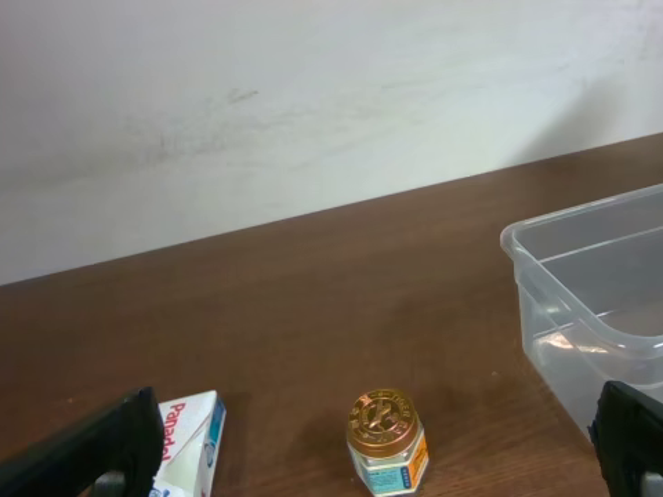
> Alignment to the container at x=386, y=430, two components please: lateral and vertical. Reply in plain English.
0.2 cm to the right and 11.7 cm down to line up with the container at x=386, y=430.
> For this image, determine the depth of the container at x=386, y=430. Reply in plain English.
About 23.6 cm from the camera.
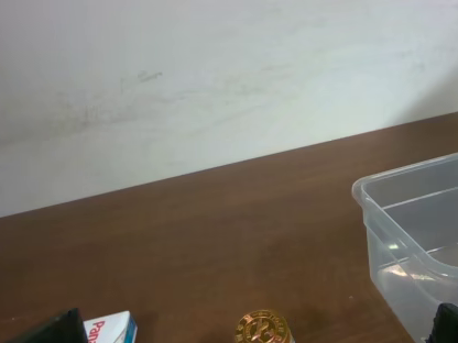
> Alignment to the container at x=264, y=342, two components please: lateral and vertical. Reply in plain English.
0.2 cm to the right and 11.7 cm down to line up with the container at x=264, y=342.
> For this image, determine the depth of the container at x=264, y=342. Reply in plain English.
About 23.6 cm from the camera.
